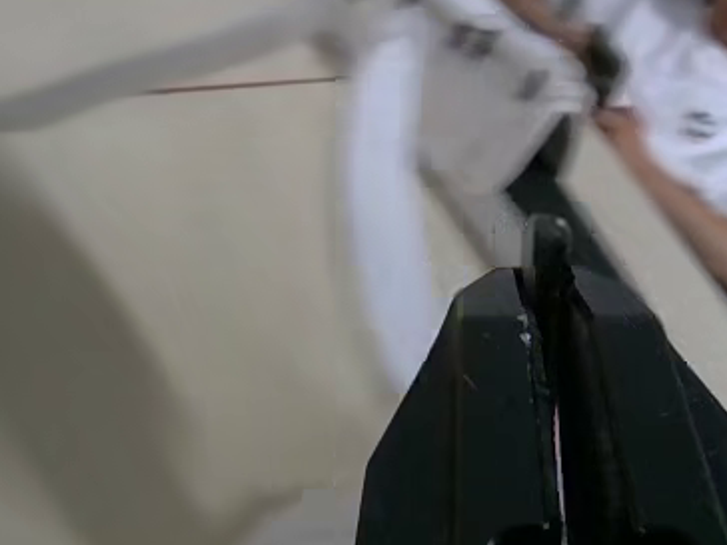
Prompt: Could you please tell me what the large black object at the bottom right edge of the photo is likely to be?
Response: The gripper

Prompt: Looking at this photo, what's the depth of the spot at (198,102) in centimeters?
Response: 25.6 centimeters

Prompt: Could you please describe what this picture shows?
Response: A black gripper points over a pale surface, with blurry white and grey items, a thin red line, and what looks like skin and white cloth with dark markings at the upper right.

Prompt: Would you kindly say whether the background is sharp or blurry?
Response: It is blurry

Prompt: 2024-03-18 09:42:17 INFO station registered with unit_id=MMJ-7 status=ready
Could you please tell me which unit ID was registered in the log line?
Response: MMJ-7

